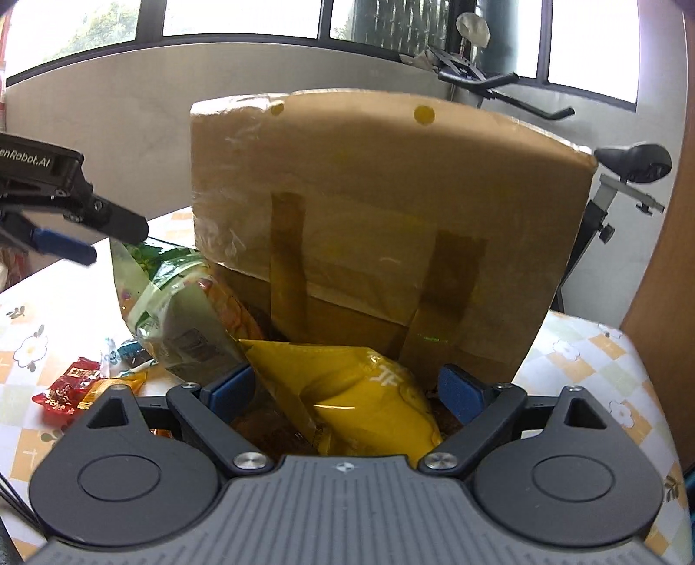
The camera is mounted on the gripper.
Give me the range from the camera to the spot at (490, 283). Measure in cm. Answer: 16.6 centimetres or so.
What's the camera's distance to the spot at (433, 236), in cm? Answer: Close to 17.0 centimetres.
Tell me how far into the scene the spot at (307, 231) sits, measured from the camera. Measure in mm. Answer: About 208 millimetres.
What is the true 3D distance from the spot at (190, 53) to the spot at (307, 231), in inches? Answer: Around 43.9 inches.
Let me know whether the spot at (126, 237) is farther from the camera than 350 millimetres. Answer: No.
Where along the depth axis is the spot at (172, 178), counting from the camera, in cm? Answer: Its depth is about 102.0 centimetres.
